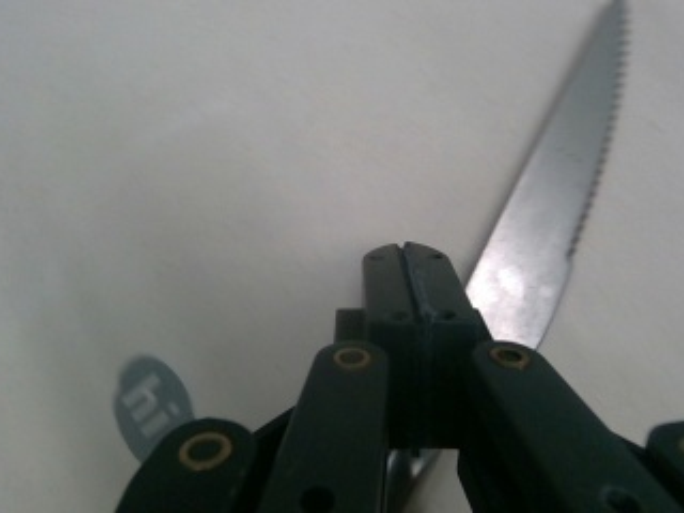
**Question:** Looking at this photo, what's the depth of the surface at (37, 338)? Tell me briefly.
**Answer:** It's roughly 11.7cm from the lens.

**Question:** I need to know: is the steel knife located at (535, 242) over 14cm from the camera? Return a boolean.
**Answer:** False

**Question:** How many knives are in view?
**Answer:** Just one.

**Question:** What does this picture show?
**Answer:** A black gripper with its jaws closed is above a serrated metal knife on a pale surface, with a grey oval mark at the lower left.

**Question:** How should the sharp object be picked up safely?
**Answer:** Grip it by the handle and keep clear of the serrated edge.

